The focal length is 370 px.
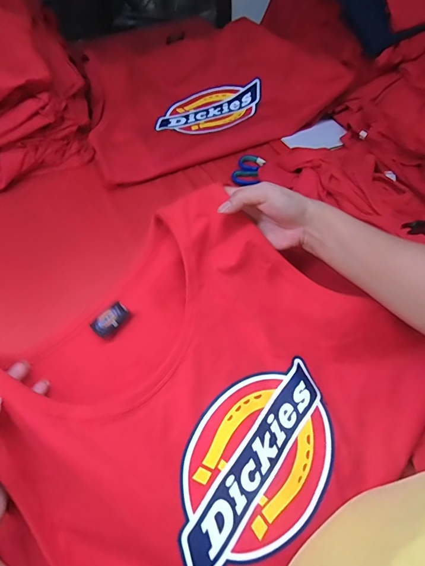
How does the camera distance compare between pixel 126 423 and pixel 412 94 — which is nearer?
pixel 126 423

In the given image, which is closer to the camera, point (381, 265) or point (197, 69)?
point (381, 265)

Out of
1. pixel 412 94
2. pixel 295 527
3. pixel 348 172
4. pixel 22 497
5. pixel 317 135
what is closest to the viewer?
pixel 22 497

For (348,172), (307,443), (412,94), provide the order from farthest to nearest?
1. (412,94)
2. (348,172)
3. (307,443)

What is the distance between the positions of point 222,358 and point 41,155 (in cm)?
48.5

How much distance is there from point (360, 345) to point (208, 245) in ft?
0.685

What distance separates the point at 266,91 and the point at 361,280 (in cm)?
50.5

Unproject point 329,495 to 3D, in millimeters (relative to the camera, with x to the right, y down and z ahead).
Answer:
(115, 209, 362)

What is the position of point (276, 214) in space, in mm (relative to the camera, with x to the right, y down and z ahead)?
(70, -75, 403)

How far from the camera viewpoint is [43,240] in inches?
23.37

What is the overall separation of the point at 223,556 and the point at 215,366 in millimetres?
164

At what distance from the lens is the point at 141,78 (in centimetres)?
73.4

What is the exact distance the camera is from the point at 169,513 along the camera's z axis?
1.050 ft

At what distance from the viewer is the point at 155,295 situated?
40.6 cm

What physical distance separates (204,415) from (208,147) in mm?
489

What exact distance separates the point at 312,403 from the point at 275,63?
641 mm

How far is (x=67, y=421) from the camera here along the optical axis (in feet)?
1.075

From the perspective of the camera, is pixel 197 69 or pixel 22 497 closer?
pixel 22 497

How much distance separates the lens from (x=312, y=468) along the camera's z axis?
0.372m

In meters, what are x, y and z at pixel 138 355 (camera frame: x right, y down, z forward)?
(-0.076, 0.074, 0.378)

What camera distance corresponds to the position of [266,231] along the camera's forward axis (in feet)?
1.443

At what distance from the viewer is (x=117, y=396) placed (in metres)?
0.354

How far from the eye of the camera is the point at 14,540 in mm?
363
